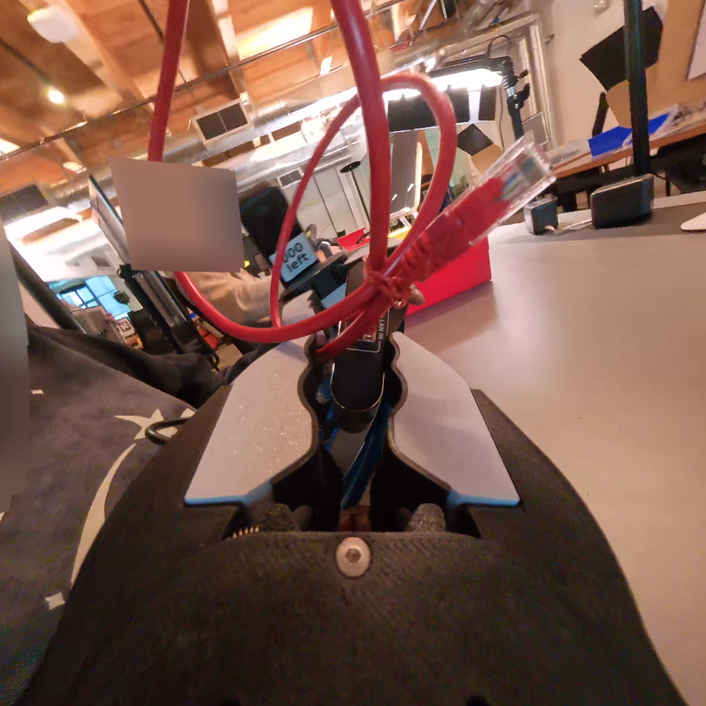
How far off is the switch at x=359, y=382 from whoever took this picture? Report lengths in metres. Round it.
It's roughly 0.12 m from the lens.
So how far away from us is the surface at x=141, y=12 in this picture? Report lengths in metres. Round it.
Looks like 2.83 m.
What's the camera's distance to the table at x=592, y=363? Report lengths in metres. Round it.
The depth is 0.24 m.
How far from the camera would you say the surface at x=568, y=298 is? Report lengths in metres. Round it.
The surface at x=568, y=298 sits about 0.35 m away.
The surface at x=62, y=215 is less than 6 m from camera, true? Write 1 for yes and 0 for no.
1
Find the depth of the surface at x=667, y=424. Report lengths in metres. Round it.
0.17 m or so.
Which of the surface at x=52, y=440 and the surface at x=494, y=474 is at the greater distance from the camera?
Farther: the surface at x=52, y=440
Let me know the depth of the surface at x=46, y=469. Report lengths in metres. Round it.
Looks like 0.18 m.
